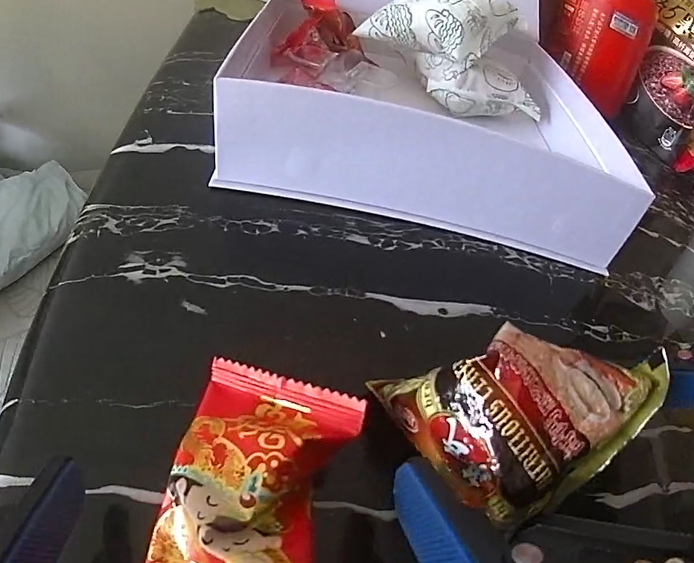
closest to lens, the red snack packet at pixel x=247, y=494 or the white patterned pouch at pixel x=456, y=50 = The red snack packet
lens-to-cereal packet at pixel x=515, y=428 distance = 11 centimeters
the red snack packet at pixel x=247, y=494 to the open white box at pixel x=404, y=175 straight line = 15 centimeters
